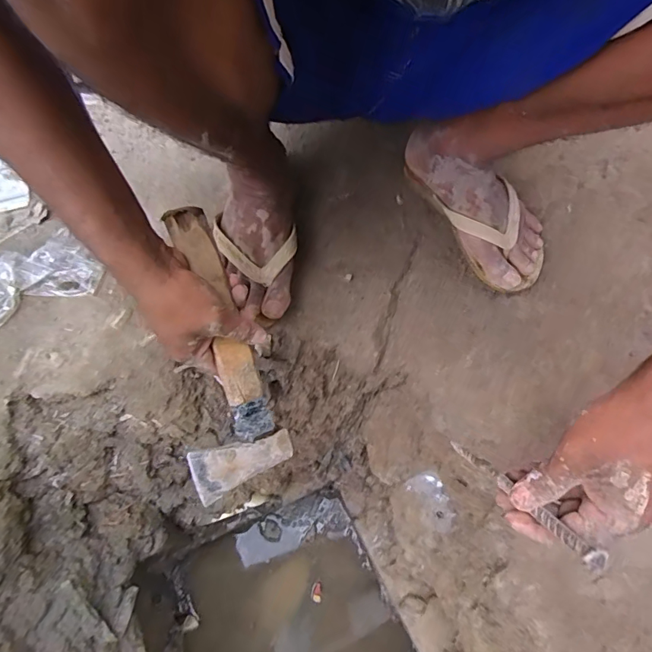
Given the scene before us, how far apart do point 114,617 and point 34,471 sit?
199mm

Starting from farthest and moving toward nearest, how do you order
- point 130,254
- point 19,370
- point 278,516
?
point 278,516
point 19,370
point 130,254

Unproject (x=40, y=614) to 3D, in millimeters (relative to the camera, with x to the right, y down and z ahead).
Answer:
(-315, 318, 485)

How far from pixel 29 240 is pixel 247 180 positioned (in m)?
0.306

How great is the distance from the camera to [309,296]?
0.547 m

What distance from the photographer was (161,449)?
1.848 ft

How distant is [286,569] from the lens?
0.862m

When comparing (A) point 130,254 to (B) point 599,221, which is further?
(B) point 599,221

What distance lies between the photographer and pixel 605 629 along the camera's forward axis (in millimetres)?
435

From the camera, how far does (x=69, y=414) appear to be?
20.60 inches

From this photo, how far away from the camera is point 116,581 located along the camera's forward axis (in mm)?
547

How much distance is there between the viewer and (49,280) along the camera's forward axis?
0.536m

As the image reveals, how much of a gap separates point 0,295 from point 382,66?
1.616 ft

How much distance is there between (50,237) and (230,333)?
32.4 cm

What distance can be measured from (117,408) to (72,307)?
134mm

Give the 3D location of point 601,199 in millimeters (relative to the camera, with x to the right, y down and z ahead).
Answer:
(364, -167, 583)

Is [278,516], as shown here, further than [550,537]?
Yes

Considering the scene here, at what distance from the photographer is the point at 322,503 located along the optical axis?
90.1 cm

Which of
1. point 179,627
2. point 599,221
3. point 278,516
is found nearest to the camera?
point 599,221

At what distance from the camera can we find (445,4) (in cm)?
28.9

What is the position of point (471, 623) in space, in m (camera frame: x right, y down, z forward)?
(0.170, 0.347, 0.514)

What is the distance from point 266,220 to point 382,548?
1.522 feet
